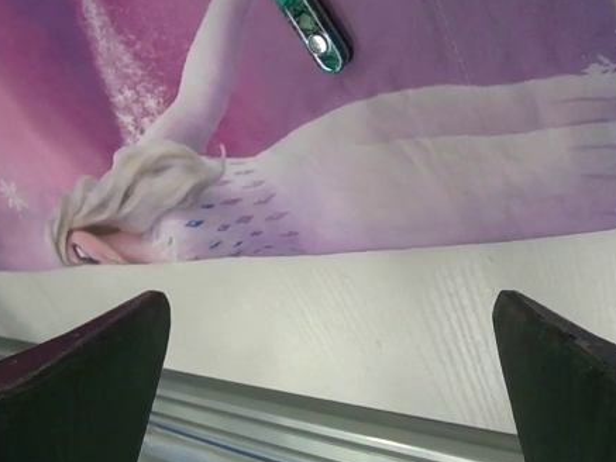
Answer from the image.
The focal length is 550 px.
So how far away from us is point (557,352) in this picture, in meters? 0.11 m
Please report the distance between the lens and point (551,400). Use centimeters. 11 cm
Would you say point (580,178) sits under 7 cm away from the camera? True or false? False
